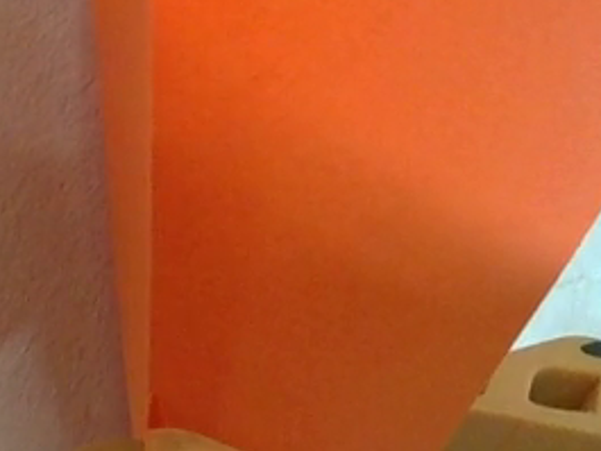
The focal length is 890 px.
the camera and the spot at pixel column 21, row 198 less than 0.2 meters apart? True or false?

true

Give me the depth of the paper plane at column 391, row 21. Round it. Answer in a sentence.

The paper plane at column 391, row 21 is at a depth of 0.11 meters.

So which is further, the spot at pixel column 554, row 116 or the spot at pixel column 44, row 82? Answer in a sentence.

Comparing the spot at pixel column 554, row 116 with the spot at pixel column 44, row 82, the object at greater depth is the spot at pixel column 554, row 116.

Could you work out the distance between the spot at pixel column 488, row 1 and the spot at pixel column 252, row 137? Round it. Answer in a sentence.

The distance from the spot at pixel column 488, row 1 to the spot at pixel column 252, row 137 is 0.03 meters.

